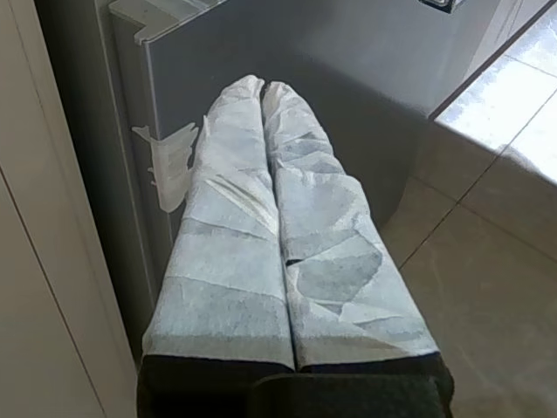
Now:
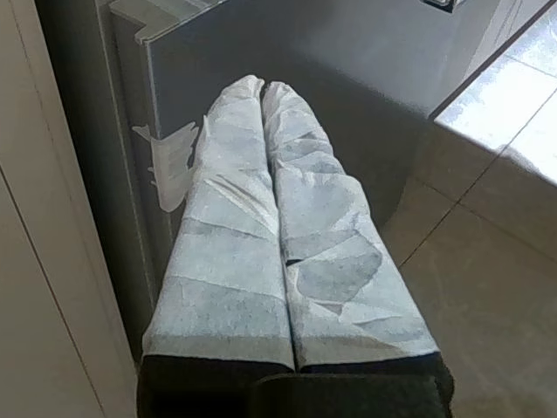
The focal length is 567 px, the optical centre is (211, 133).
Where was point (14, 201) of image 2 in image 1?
[14, 202]
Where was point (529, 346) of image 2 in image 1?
[530, 346]
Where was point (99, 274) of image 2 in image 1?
[99, 275]
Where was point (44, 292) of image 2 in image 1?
[44, 293]
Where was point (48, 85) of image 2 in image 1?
[48, 86]
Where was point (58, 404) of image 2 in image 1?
[59, 404]
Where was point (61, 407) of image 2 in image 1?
[62, 407]
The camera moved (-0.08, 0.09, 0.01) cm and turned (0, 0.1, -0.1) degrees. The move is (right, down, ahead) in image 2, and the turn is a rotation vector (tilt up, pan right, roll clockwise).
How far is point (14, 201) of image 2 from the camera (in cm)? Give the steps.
Match in image 1: (14, 202)
Lens distortion: small
Corrected for the turn = (14, 202) rotated by (0, -0.1, 0.1) degrees = (13, 202)
Shift in x = 13 - 14 = -1 px, too small to triangulate
Depth ≈ 50.4 cm
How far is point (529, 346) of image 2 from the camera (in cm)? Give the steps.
Match in image 1: (530, 346)
Lens distortion: small
Corrected for the turn = (530, 346) rotated by (0, -0.1, 0.1) degrees = (528, 346)
Shift in x = 528 - 529 = -1 px, too small to triangulate
Depth ≈ 106.7 cm
